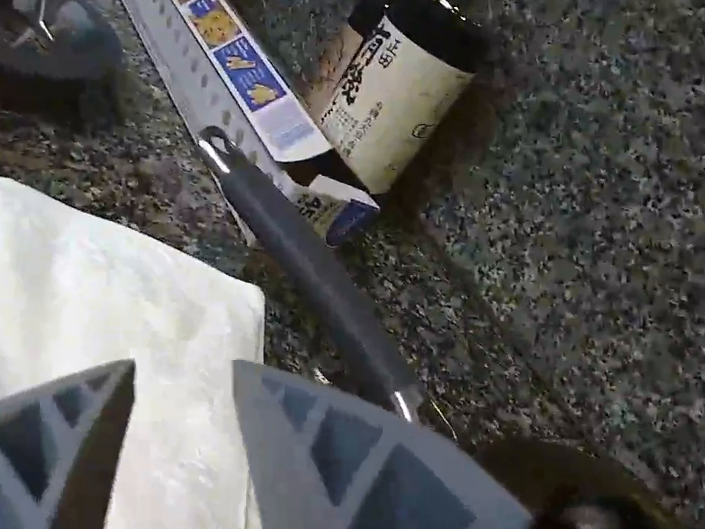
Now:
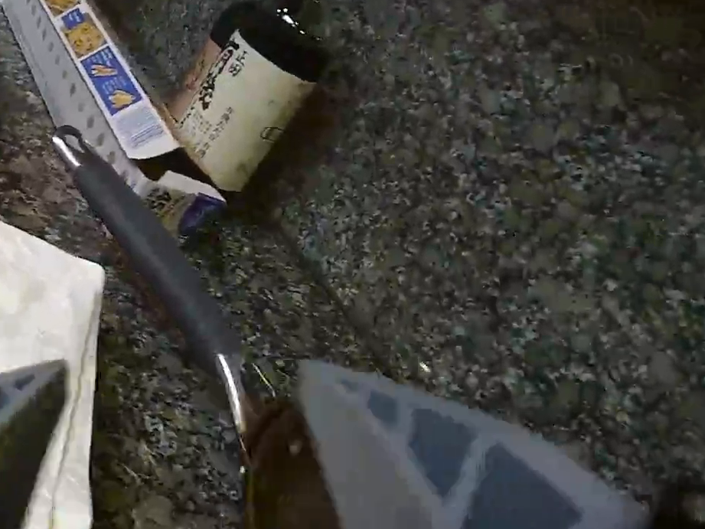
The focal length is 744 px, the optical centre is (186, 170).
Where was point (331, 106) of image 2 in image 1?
[486, 99]
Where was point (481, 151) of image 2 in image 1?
[665, 152]
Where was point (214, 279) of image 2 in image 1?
[366, 294]
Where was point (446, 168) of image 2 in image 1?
[623, 171]
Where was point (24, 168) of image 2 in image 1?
[154, 169]
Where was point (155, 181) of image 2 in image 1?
[304, 185]
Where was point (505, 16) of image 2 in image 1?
[692, 0]
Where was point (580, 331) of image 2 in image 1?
out of view
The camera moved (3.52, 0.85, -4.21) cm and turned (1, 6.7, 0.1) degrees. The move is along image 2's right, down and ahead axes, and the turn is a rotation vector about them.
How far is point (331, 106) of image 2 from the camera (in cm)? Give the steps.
In image 1: (486, 99)
Lens distortion: small
Corrected for the turn = (486, 99) rotated by (-1, -6.7, -0.1) degrees = (389, 114)
Disparity in x = 389 - 331 = 58 px
Pixels from centre = 389 - 186 = 203 px
Depth = (focal length · move right - pixels from centre · move ahead) / disparity = (744 · 3.52 - 203 · (-4.21)) / 58 = (2618.88 - (-854.63)) / 58 = 3473.51 / 58 = 59.9 cm
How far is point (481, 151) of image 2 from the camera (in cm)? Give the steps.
In image 1: (665, 152)
Lens distortion: too large to triangulate
Depth ≈ 48.9 cm
